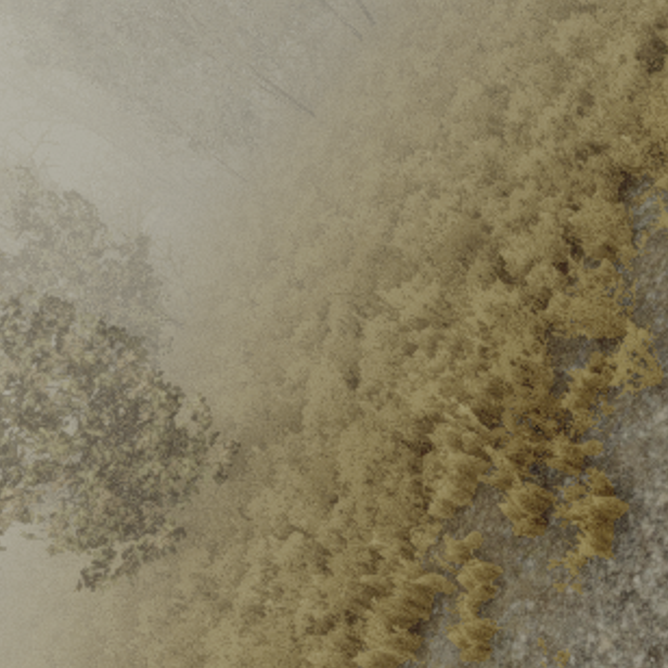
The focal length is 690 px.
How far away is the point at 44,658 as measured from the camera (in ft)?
47.5

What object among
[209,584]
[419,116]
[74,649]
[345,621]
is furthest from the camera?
[74,649]

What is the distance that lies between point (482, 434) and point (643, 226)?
2.37 metres

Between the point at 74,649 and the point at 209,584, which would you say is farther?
the point at 74,649

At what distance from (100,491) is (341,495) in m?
3.14

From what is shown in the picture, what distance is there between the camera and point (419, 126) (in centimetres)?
1234

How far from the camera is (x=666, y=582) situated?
3893 millimetres

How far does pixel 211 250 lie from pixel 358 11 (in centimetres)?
976

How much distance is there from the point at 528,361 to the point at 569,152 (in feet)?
10.1

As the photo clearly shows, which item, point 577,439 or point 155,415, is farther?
point 155,415

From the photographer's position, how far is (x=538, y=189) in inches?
314

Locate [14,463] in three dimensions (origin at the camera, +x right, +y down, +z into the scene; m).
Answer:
(-3.92, 1.65, 9.32)

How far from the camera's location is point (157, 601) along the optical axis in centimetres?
1043

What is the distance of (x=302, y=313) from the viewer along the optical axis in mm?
12412

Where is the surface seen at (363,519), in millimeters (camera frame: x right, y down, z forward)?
(326, 1866, 6886)

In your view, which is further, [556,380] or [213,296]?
[213,296]

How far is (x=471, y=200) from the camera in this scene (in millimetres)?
9106

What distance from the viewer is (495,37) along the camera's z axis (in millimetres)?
11713

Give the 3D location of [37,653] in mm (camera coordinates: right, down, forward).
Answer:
(-6078, 6755, 15306)

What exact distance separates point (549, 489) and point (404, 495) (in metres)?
1.85

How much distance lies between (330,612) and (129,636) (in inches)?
210

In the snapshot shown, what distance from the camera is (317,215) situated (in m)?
14.4

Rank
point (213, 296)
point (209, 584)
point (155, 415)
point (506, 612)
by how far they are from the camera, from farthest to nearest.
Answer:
point (213, 296) > point (155, 415) > point (209, 584) > point (506, 612)
